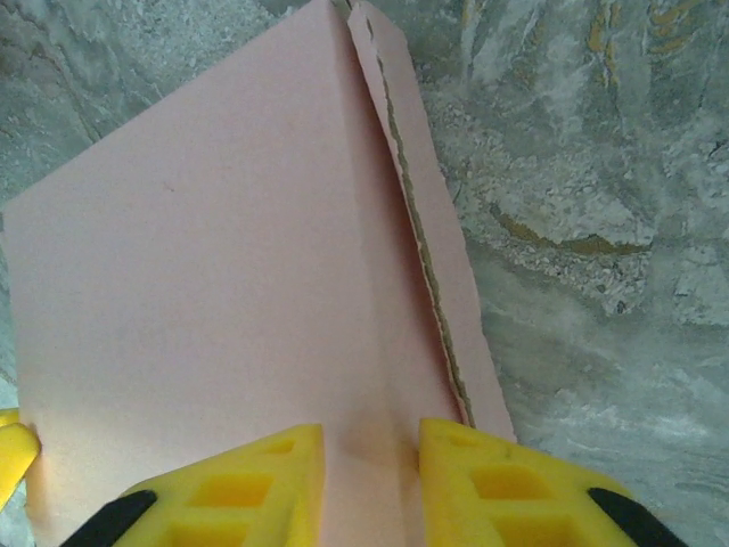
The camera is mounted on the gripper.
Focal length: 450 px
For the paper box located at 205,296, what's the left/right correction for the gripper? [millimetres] left: 45 mm
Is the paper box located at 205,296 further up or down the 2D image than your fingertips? up
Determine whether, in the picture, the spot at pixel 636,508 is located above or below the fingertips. below
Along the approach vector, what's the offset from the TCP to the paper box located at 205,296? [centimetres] 4.0 cm
